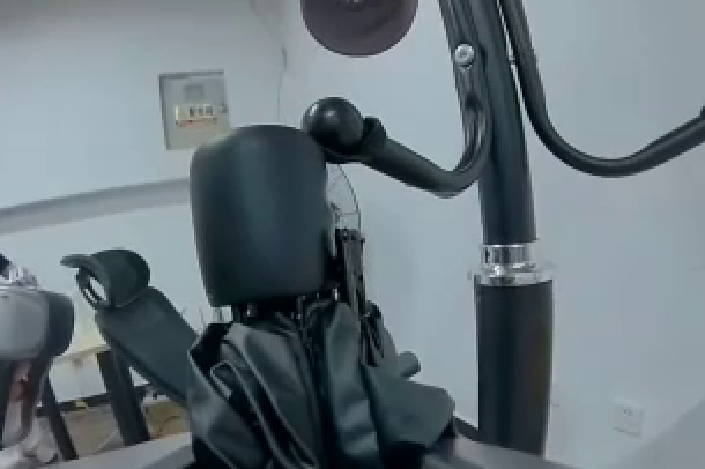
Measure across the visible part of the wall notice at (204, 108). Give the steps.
True size ≈ 47.4 cm
Edge pixels: (163, 113), (228, 106)
Size in the image = √((228 − 163)² + (113 − 106)²) = 65 px
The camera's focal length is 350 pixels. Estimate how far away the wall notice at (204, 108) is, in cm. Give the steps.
Depth = focal length × true size / size in the image = 350 × 47.4 / 65 = 255.2 cm
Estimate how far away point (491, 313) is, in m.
0.191
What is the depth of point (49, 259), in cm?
207.5
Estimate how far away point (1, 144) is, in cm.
186.1
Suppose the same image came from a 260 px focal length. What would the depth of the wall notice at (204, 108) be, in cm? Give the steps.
Depth = focal length × true size / size in the image = 260 × 47.4 / 65 = 189.6 cm
